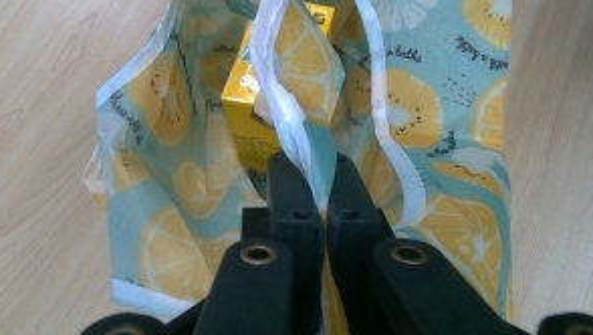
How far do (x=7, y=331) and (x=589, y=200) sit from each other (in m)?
0.380

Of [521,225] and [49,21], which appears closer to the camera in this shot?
[521,225]

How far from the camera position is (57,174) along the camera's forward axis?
29.4 cm

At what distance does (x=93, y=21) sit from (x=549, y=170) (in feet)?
1.172

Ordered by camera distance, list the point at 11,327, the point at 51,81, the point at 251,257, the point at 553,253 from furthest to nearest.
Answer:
the point at 51,81 > the point at 553,253 > the point at 11,327 > the point at 251,257

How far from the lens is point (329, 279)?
8.4cm

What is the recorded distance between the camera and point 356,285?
83 mm

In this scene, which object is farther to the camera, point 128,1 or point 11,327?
point 128,1

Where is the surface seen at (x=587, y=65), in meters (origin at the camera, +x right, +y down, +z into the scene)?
(0.211, -0.074, 0.333)

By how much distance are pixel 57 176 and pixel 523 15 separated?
368 mm

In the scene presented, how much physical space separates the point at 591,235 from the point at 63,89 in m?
0.378

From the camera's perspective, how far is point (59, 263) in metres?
0.273

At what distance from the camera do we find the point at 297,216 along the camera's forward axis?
84 millimetres

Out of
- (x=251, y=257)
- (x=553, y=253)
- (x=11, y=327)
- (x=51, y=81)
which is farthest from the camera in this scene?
(x=51, y=81)

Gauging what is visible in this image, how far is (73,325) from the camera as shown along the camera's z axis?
10.25 inches

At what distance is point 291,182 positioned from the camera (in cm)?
9.5

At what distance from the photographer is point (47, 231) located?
0.280 m

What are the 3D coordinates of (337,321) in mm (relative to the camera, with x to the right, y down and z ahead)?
(8, 29, 83)

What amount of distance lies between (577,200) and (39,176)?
0.363 m

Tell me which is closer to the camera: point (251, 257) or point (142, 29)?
point (251, 257)

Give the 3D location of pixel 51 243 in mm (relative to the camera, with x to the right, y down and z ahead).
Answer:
(-163, 50, 277)

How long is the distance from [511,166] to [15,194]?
0.341m

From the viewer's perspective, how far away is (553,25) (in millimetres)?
346
